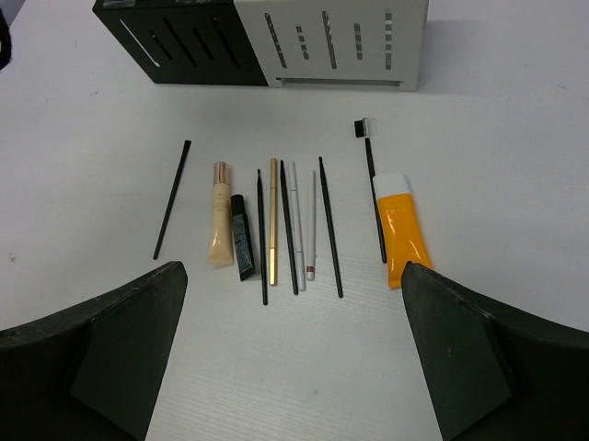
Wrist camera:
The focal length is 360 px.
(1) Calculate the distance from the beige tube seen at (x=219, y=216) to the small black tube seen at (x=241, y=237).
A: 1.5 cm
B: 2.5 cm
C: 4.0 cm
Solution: C
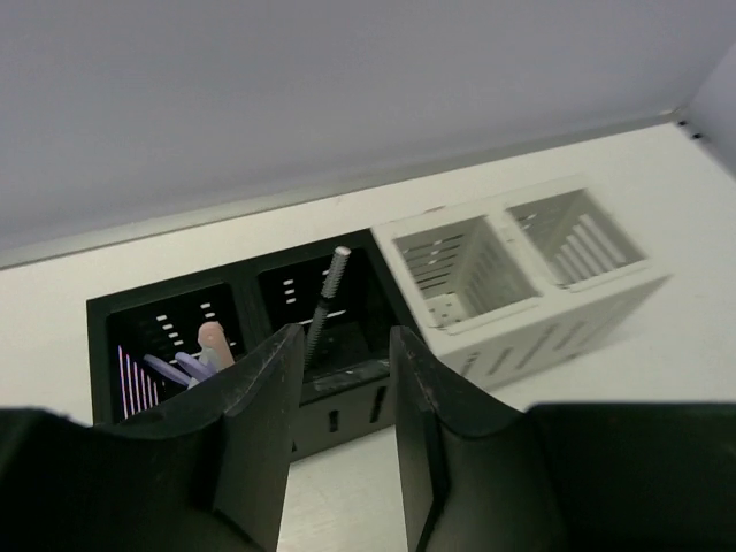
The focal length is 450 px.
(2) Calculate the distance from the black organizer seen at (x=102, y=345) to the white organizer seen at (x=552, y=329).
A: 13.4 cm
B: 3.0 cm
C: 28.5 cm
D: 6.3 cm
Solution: C
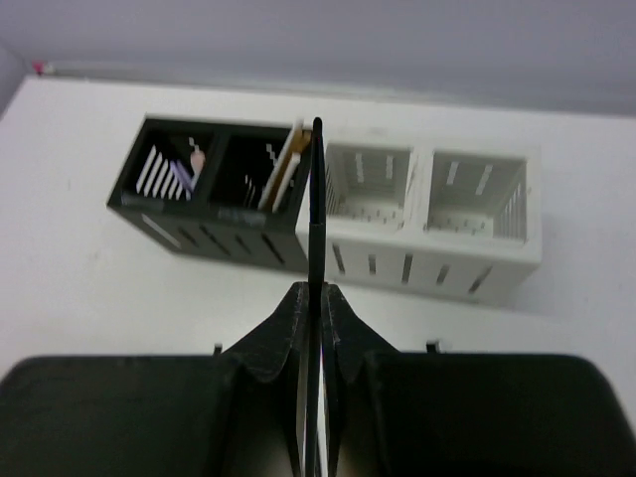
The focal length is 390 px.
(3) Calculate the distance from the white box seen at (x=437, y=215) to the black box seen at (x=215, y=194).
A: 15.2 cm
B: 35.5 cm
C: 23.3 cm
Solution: C
